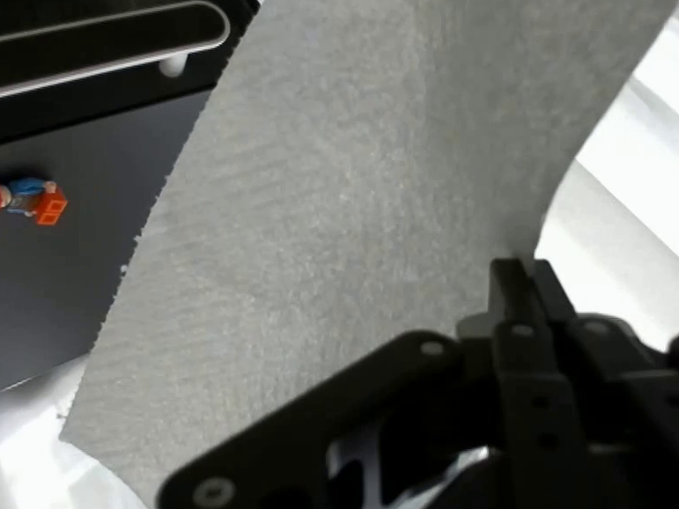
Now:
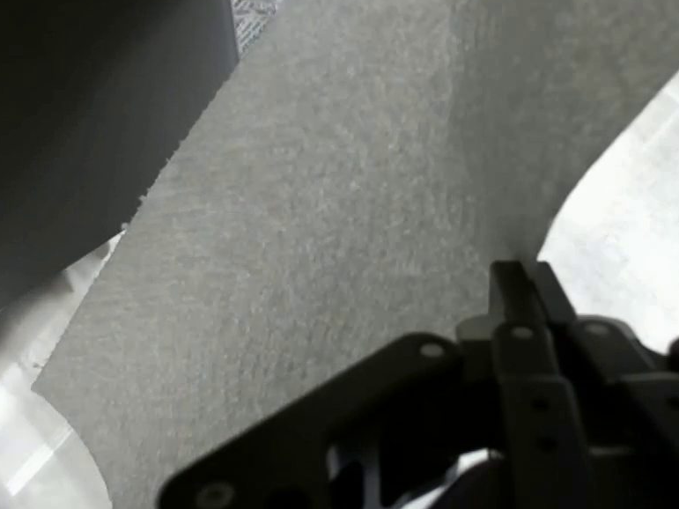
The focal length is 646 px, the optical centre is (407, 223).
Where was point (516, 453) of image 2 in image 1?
on the gripper
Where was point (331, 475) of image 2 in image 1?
on the gripper
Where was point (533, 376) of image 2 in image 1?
on the gripper
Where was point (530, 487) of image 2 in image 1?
on the gripper
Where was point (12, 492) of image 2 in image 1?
out of view
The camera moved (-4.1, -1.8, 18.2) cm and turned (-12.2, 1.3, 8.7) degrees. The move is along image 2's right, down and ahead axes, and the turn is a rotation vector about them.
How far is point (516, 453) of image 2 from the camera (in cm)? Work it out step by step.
In image 1: it moves with the camera, so can't triangulate
Depth ≈ 8.5 cm
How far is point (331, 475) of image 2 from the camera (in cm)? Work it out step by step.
In image 1: it moves with the camera, so can't triangulate
Depth ≈ 9.3 cm
